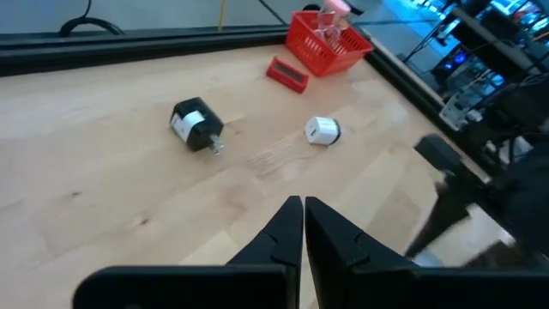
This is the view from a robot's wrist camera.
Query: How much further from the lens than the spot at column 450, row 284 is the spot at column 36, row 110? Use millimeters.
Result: 183 millimetres
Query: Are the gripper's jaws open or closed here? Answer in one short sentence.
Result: The gripper is closed or nearly so, with its two jaws close together.
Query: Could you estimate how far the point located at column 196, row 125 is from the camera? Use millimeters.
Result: 244 millimetres
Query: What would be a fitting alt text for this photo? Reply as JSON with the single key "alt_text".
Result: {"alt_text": "A gripper's view of a light wooden table with a red basket and a few small objects on it"}
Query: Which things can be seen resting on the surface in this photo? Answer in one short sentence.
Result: There is a red basket, a small red rectangular object, a black block with a metal end, and a small white object.
